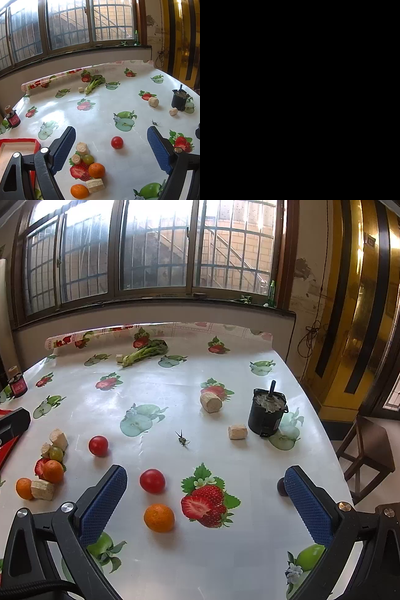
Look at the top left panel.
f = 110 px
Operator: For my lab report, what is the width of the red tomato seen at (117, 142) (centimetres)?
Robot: 3.1 centimetres wide.
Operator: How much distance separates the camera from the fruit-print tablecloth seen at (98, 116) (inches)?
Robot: Its depth is about 14.4 inches.
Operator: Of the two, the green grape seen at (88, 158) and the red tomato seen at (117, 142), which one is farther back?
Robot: I think the red tomato.
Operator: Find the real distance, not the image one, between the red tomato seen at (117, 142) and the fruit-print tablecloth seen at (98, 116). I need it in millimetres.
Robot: My estimate is 139 millimetres.
